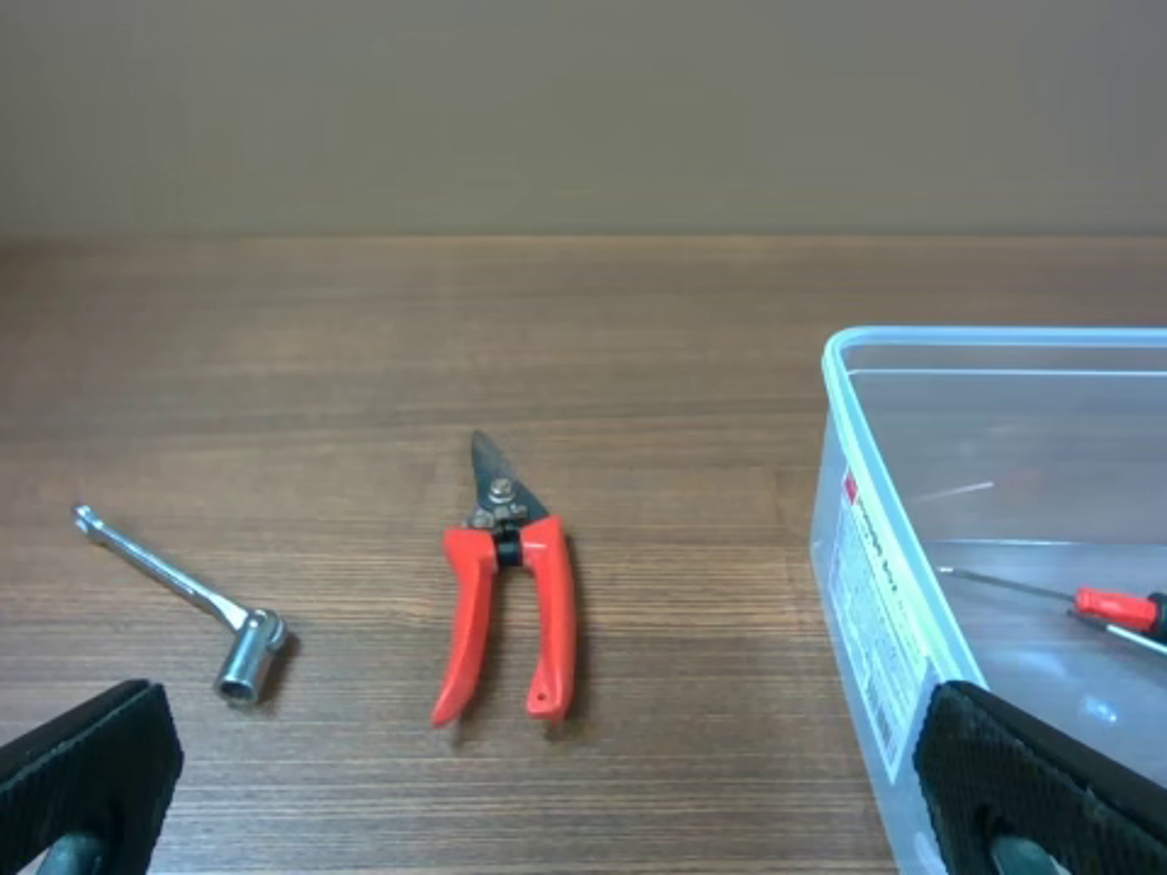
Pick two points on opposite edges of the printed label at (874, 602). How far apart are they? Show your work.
True span ~ 7.5 cm
Edges: (843, 478), (907, 733)
Span in pixels = sqrt((907 - 843)**2 + (733 - 478)**2) = 263 px
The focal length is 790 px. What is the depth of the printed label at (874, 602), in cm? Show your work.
Depth = focal length * true span / span in pixels = 790 * 7.5 / 263 = 22.5 cm
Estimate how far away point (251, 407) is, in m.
0.44
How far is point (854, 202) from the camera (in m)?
0.60
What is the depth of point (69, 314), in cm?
53.2
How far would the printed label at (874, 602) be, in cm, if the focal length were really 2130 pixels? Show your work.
Depth = focal length * true span / span in pixels = 2130 * 7.5 / 263 = 60.7 cm
